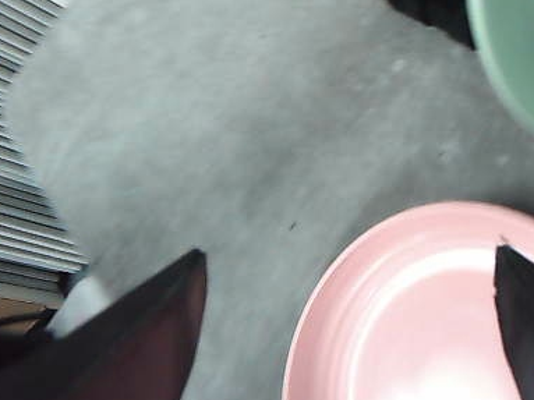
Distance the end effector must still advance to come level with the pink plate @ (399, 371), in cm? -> Roughly 18.0 cm.
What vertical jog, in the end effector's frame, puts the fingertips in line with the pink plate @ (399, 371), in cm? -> 19.5 cm down.
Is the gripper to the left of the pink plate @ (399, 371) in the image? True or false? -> True
